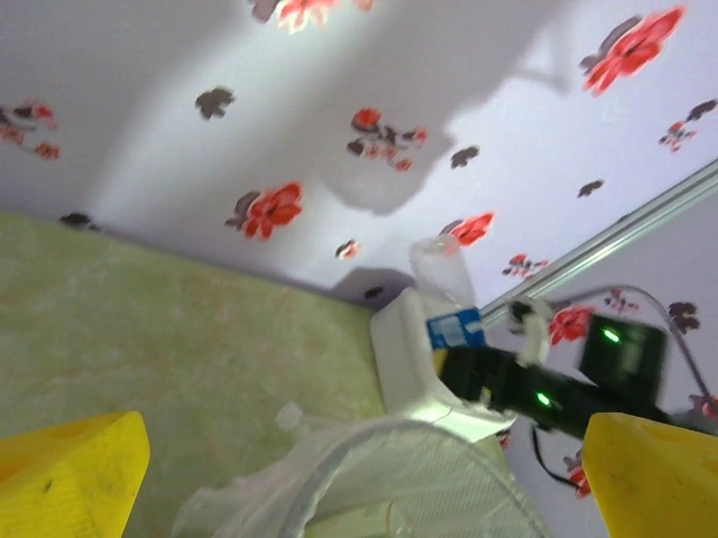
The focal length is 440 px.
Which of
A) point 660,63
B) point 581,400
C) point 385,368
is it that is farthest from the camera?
point 385,368

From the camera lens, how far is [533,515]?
32.2 cm

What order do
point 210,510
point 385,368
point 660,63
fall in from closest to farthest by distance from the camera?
point 210,510, point 660,63, point 385,368

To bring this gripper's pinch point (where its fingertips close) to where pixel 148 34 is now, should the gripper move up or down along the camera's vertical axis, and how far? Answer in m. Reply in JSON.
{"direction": "up", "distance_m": 0.242}

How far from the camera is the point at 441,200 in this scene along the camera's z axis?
671 millimetres

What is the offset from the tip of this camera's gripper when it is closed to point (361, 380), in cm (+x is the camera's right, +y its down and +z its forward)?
(0.3, 14.9, 60.9)

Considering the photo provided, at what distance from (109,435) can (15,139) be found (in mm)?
495

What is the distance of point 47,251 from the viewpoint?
0.479 m

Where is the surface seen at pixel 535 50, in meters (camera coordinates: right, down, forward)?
(0.204, -0.252, 0.506)

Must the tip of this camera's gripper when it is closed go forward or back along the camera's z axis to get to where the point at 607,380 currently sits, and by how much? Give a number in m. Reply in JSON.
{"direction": "forward", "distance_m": 0.304}

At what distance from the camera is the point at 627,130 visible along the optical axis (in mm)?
646

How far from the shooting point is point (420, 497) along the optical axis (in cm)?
33.5

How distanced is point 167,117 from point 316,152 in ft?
0.566

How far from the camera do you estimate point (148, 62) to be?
41.4 cm

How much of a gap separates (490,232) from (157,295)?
0.540m

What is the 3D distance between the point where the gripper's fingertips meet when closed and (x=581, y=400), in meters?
0.396

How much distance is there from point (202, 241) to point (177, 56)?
0.862 feet

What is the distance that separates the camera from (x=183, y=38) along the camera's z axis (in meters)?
0.406

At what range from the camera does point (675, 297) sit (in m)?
0.764

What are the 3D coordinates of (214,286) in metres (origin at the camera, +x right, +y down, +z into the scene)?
(-0.200, 0.025, 0.611)

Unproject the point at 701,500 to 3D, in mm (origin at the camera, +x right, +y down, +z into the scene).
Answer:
(50, 34, 63)

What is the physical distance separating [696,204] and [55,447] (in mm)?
969

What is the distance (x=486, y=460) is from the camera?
1.048ft

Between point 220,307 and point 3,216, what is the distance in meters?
0.256

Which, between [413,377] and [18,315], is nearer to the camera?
[18,315]

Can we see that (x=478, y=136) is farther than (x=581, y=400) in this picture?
Yes

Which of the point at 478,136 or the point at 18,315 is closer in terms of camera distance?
the point at 18,315
